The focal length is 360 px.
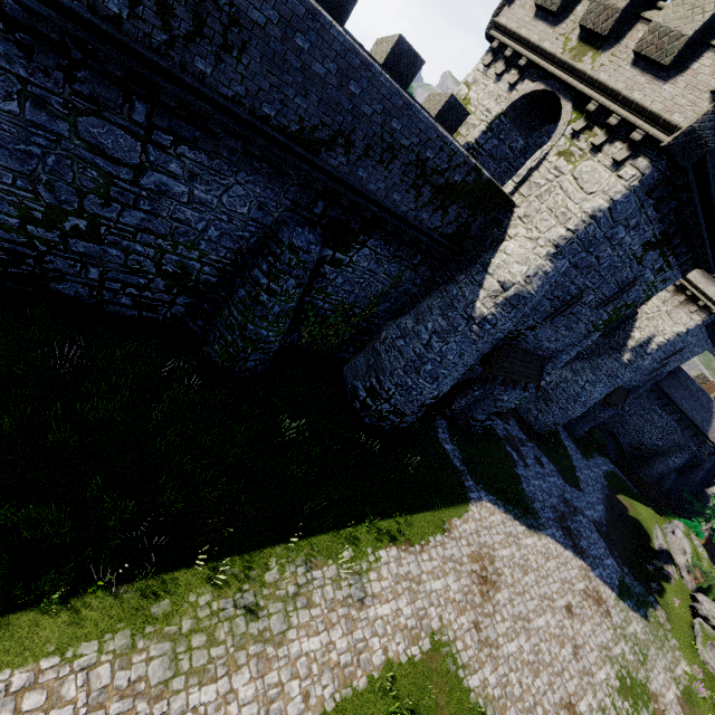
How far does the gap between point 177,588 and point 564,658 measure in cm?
1600

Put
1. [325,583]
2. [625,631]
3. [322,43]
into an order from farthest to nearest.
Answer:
1. [625,631]
2. [325,583]
3. [322,43]

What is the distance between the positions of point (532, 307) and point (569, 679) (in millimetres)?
14941

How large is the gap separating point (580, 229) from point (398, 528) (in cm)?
1225

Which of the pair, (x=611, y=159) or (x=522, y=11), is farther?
(x=522, y=11)

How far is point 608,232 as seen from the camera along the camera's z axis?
12078 millimetres

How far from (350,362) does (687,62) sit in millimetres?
14947

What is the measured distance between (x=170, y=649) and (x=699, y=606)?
3210cm

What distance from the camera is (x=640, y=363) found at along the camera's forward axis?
2602 cm

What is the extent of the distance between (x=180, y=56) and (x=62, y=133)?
3255 mm

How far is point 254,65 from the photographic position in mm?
7594

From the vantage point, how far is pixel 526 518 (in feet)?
65.8

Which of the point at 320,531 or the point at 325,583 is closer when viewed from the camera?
the point at 325,583

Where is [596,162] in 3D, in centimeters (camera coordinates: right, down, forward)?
(766, -626, 1148)

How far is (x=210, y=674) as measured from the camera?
7824mm

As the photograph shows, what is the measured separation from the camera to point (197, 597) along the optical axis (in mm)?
8531

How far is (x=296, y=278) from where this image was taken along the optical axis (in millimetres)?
12000

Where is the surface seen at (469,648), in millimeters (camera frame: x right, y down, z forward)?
(3847, 9972, 12250)

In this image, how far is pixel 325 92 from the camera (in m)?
8.41

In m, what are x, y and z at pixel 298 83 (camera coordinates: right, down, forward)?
(-1.33, -6.22, 8.10)

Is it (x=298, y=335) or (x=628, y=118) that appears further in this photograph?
(x=298, y=335)

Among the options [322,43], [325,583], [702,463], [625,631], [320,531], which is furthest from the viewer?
[702,463]

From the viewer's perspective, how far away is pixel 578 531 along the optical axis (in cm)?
2298
